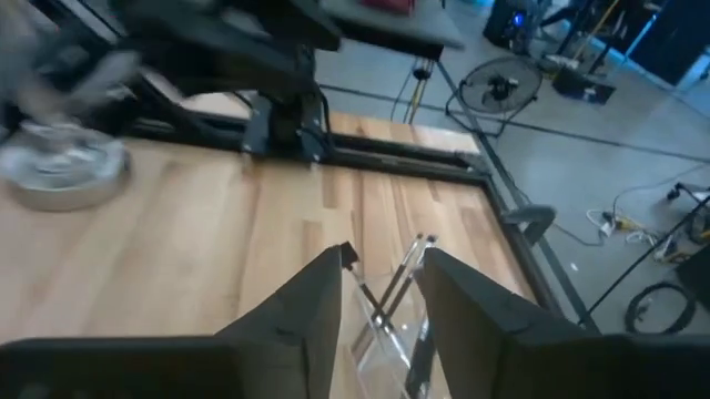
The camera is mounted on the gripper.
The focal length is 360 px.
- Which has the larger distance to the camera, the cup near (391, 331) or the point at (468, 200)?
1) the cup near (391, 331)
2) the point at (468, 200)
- 2
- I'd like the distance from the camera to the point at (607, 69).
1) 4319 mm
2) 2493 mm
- 1
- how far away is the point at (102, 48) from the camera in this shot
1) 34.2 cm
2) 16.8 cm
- 2
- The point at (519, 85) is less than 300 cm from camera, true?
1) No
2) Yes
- 2
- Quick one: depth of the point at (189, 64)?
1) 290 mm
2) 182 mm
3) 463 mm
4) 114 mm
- 2
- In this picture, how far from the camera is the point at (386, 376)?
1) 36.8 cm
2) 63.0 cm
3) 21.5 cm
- 1
